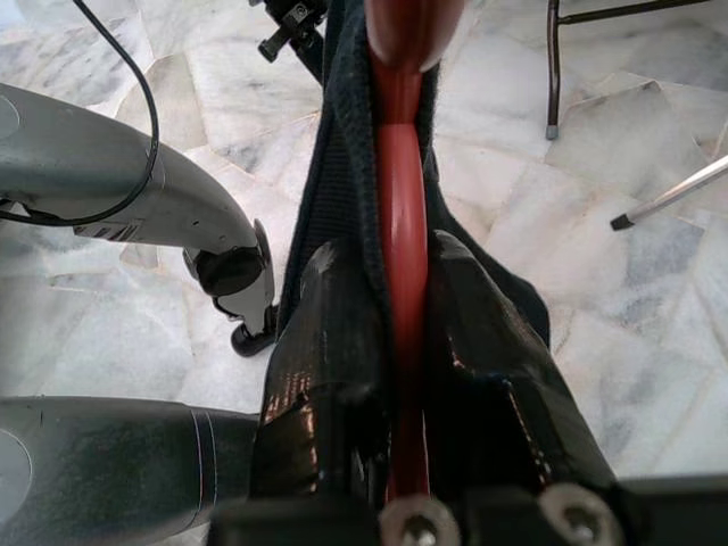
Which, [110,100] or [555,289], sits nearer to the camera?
[555,289]

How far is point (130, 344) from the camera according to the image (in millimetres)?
927

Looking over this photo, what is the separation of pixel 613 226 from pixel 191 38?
117.8cm

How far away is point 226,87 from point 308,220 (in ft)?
4.00

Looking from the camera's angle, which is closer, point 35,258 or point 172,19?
point 35,258

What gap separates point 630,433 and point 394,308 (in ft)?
2.89

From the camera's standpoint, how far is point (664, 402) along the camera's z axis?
79.0 centimetres

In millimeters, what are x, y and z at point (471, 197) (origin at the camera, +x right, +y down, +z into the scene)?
(225, -146, 974)

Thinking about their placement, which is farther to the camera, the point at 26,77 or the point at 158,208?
the point at 26,77

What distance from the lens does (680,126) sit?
38.90 inches

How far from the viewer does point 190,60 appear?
1.23m

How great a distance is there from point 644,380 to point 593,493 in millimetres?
891

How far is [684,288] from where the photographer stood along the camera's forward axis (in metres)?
0.86

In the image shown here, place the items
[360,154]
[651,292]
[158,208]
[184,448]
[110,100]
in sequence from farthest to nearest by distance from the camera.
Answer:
[110,100] → [651,292] → [158,208] → [184,448] → [360,154]

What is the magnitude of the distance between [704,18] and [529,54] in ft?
1.35

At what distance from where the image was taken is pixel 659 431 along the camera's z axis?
774 millimetres

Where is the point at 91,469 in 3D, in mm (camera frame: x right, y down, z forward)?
(-138, 103, 229)

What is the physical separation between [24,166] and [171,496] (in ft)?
0.73

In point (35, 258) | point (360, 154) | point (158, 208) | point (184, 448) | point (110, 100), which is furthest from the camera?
point (110, 100)

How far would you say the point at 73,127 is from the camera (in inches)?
12.29

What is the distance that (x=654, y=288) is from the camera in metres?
0.86

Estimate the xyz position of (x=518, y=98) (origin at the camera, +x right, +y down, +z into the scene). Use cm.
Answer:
(35.4, -38.9, 106.1)

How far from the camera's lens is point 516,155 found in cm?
100.3
